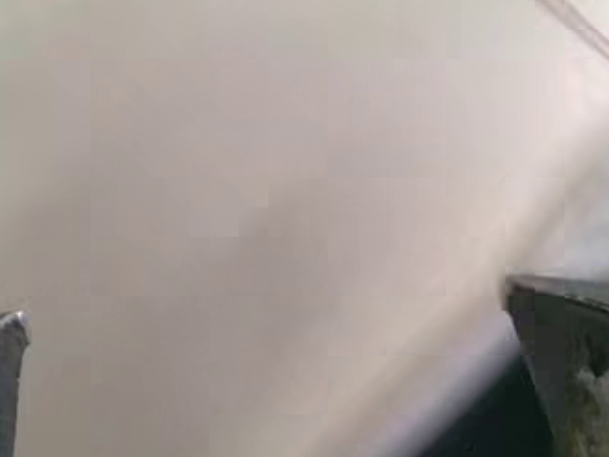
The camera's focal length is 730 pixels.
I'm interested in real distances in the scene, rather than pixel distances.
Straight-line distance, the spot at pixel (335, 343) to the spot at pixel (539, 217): 85 mm.
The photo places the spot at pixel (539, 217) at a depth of 236 mm.
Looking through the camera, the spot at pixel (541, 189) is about 241 mm away.
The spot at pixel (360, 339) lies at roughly 196 mm from the camera.
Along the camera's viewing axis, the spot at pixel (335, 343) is 193 mm out.
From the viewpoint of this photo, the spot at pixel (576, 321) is 88 mm away.
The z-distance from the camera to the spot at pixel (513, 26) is 263 mm.
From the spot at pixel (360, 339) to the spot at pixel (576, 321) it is 111 mm.
